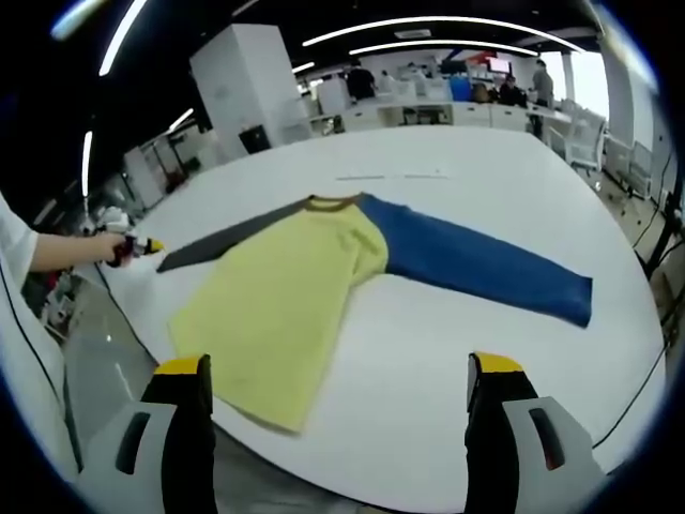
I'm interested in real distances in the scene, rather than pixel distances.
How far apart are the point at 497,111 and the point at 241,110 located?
300.6 centimetres

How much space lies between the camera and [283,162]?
0.894 m

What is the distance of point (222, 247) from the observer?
460 millimetres

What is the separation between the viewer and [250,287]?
0.336 metres

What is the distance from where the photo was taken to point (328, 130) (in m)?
3.510

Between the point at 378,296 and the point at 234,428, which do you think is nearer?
the point at 234,428

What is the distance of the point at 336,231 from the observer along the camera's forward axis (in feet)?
1.268

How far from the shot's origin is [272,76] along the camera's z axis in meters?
2.277

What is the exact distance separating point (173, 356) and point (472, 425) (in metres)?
0.385

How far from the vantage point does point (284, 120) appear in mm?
2527

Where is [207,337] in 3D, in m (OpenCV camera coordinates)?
(-0.192, 0.117, 0.278)

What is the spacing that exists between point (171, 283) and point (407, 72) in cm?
684.2

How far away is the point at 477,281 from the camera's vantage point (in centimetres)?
23.8

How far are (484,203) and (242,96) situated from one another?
312.6 centimetres

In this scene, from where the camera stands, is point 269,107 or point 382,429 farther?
point 269,107

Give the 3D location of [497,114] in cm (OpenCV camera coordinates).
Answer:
(150.5, -136.7, 143.1)

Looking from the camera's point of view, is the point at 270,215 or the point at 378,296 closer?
the point at 378,296

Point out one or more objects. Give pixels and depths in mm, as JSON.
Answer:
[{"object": "grey sleeve", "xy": [230, 237], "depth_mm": 490}, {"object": "blue sleeve", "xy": [476, 262], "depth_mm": 257}]
